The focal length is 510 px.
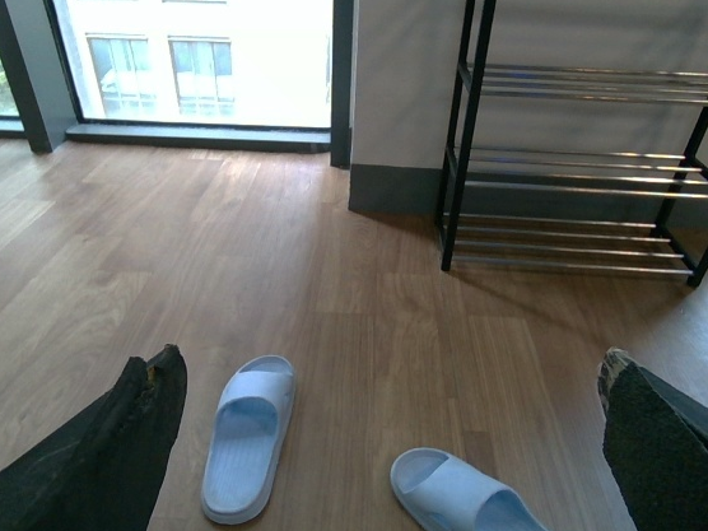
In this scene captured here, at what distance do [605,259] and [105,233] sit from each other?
1.04 m

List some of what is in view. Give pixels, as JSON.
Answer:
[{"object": "window", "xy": [191, 33]}]

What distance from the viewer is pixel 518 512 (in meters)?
0.57

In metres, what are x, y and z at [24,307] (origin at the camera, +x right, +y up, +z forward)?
(-0.574, -0.073, 0.867)

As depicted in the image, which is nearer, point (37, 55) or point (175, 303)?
point (175, 303)

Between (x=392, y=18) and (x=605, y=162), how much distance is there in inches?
23.07

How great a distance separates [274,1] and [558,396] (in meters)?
1.47

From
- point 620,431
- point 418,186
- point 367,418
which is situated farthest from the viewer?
point 418,186

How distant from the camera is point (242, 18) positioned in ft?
5.39

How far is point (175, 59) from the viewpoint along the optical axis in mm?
1722

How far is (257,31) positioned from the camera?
5.450ft

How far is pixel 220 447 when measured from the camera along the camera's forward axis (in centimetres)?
64.2

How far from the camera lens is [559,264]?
965 millimetres

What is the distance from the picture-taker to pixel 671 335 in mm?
842

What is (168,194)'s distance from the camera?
1254mm

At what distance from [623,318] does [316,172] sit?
0.84 meters

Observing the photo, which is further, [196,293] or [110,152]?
[110,152]

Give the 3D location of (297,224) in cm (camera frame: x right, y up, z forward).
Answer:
(-12.6, 9.1, 112.7)
